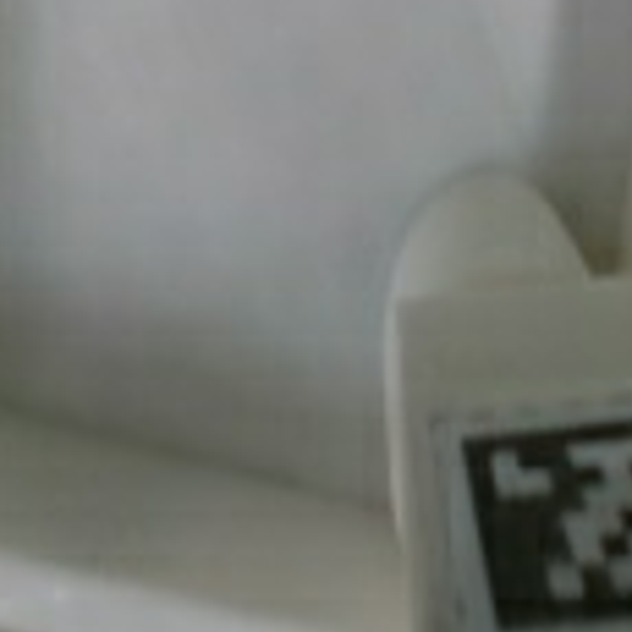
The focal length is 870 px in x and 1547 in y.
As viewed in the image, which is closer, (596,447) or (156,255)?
(596,447)

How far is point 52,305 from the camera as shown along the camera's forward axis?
0.144m

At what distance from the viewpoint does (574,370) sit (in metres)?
0.094

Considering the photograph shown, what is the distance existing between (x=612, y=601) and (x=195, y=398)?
8.8cm

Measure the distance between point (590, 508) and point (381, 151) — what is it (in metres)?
0.066

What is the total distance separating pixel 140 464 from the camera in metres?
0.144

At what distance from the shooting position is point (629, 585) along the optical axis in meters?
0.071

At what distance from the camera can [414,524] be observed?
0.081 metres

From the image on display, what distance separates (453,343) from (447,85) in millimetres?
41

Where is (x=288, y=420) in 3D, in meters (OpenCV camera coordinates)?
(-0.004, 0.010, 0.146)

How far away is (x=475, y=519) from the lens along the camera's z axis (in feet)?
0.259

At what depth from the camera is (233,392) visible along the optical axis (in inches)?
5.71

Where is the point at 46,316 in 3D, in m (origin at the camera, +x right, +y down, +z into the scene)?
(-0.042, 0.000, 0.144)

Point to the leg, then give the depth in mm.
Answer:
[618, 513], 77 mm

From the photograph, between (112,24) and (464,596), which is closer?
(464,596)

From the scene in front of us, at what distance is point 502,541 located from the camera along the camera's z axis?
0.250ft

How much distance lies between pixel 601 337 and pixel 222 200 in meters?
0.064
